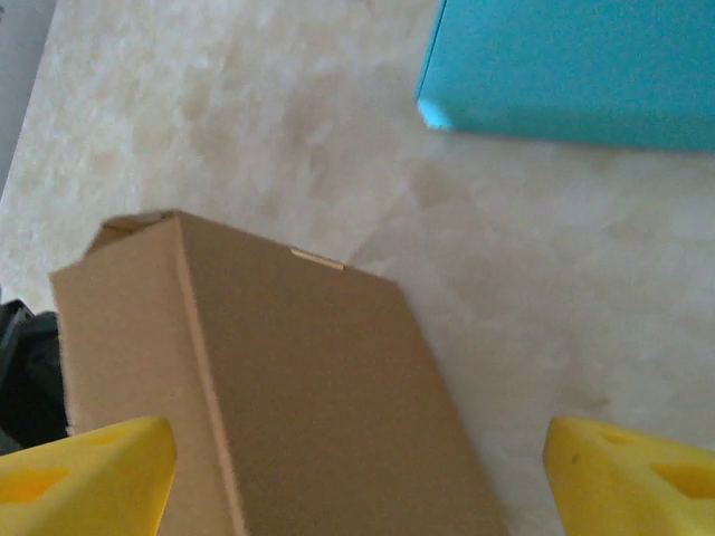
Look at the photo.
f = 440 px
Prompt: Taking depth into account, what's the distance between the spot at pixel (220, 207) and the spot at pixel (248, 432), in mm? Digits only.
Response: 277

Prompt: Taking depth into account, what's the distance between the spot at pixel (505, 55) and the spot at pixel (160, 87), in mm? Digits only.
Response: 351

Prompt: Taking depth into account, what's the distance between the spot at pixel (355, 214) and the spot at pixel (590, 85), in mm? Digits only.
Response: 153

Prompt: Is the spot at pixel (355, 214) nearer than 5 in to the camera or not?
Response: no

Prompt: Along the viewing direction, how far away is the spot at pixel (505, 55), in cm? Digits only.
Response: 23.1

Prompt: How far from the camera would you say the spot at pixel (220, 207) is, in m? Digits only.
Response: 0.366

